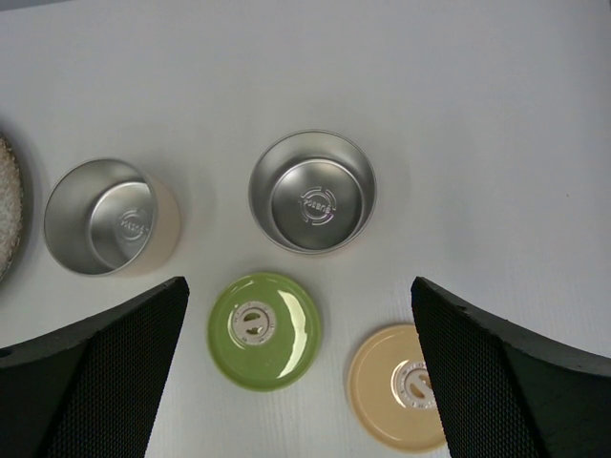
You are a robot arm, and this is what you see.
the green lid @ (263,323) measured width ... 11.1 cm
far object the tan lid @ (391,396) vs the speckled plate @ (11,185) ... the speckled plate
